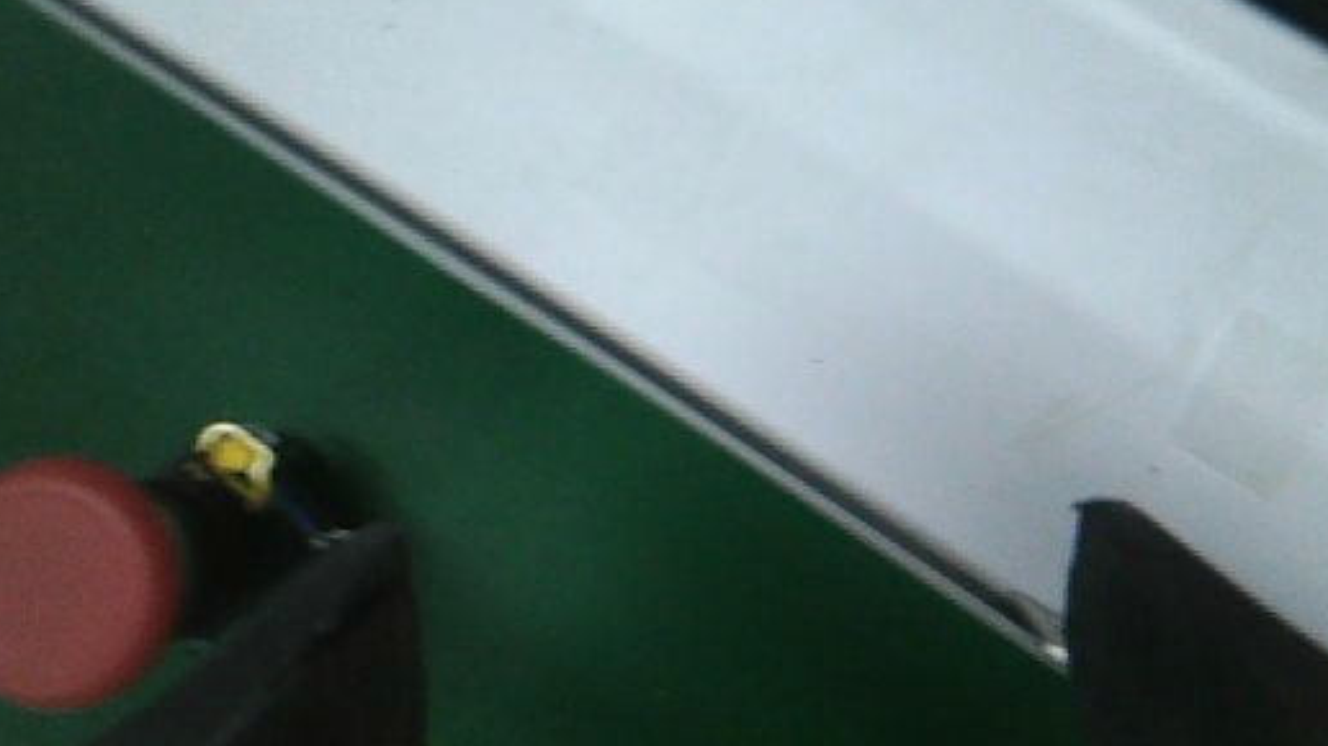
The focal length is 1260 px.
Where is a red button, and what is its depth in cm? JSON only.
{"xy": [57, 572], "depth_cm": 19.1}
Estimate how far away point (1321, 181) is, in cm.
32.2
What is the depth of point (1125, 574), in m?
0.099
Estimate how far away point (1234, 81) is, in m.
0.326
